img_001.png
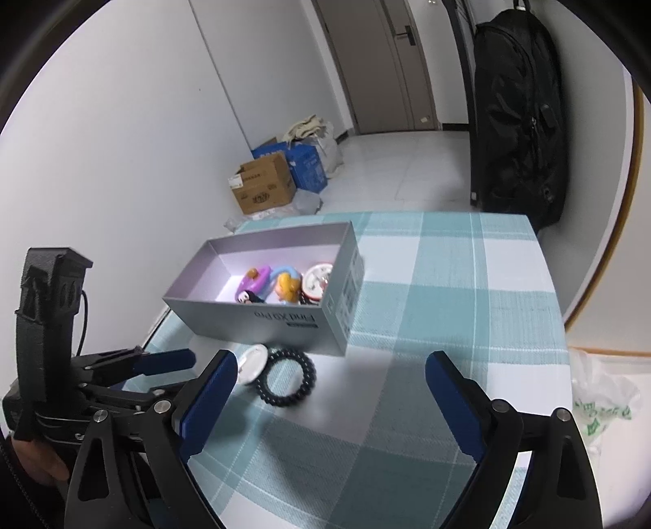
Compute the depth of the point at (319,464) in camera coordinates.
about 13.2cm
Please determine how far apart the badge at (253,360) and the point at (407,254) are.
about 18.2cm
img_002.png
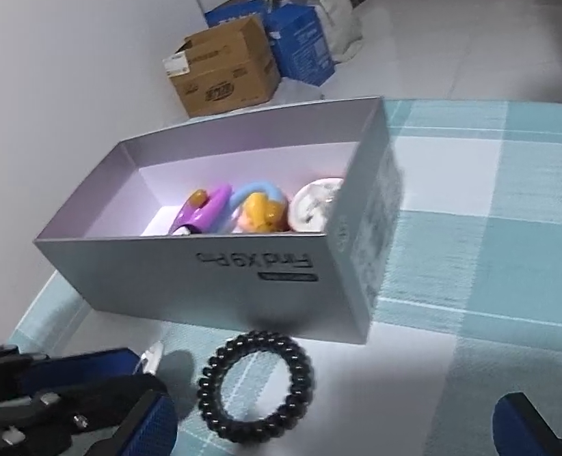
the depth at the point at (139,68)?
about 111.1cm
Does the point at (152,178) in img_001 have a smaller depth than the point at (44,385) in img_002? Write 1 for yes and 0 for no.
0
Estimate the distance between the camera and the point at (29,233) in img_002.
about 91.0cm
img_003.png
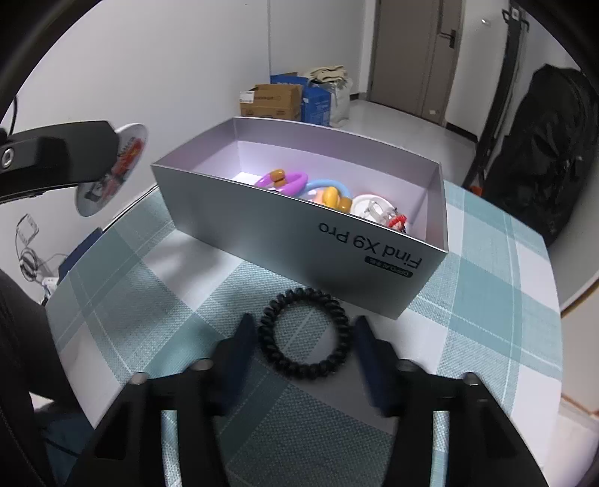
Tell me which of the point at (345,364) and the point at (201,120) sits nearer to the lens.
the point at (345,364)
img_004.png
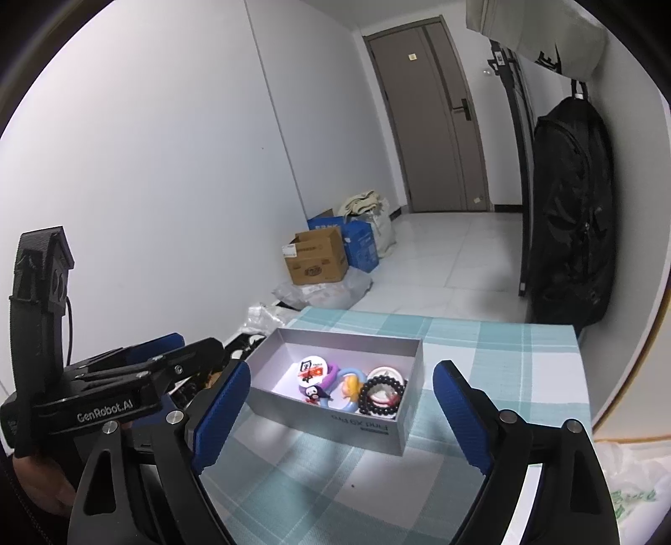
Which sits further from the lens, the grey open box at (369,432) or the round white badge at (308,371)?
the round white badge
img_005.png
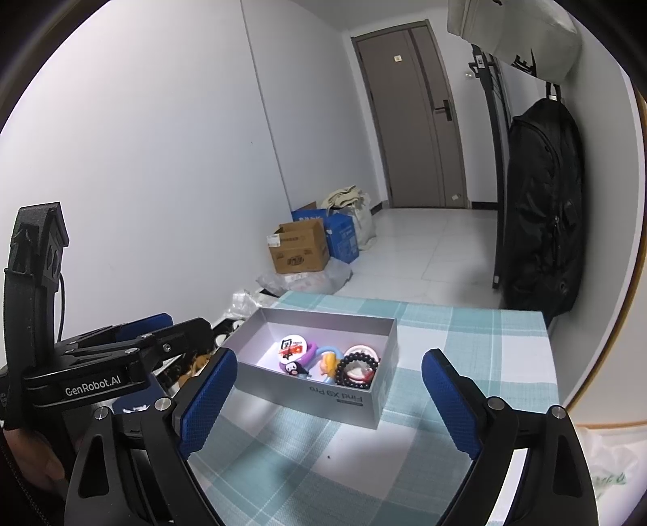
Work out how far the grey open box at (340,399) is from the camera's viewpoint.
about 18.9cm
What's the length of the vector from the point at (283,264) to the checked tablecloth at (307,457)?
about 111.4cm
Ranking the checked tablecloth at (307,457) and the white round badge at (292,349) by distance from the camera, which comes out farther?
the white round badge
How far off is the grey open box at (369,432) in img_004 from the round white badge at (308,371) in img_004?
about 12.7cm
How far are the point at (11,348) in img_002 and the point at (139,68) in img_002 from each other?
about 110.9cm
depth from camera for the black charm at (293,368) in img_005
about 26.5cm
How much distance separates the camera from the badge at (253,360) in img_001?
about 20.0cm
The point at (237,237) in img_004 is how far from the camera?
about 107.5cm
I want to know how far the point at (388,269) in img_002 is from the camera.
about 18.8cm
